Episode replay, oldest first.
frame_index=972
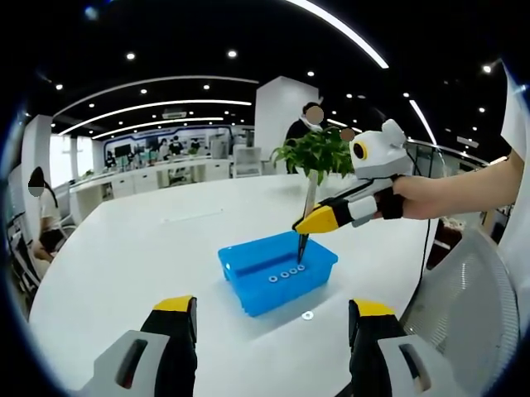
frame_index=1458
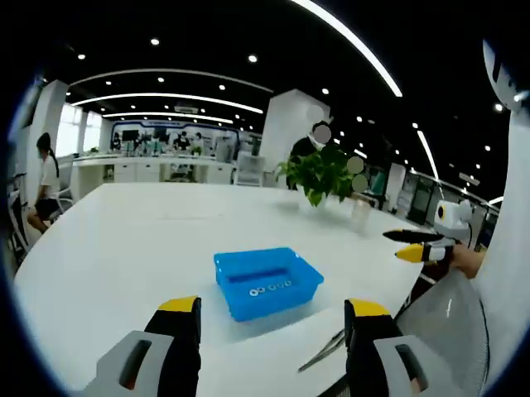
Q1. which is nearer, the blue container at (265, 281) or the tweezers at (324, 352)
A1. the tweezers

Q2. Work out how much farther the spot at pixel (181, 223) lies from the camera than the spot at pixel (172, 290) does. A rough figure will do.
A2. 243 millimeters

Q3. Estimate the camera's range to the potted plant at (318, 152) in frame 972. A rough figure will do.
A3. 667 millimeters

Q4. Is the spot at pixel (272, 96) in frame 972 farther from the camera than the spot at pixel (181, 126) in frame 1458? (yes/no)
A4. no

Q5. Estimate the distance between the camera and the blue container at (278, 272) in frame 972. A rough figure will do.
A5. 309 millimeters

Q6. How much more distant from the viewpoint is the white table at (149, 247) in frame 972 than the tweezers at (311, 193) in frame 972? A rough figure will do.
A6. 141 millimeters

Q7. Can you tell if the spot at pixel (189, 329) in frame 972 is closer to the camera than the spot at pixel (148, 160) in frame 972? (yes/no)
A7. yes

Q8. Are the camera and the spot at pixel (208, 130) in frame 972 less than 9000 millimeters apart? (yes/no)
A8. yes

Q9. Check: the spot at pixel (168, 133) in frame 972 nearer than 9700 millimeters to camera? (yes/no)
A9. yes

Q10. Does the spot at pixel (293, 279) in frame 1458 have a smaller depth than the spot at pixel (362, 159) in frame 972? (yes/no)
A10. no

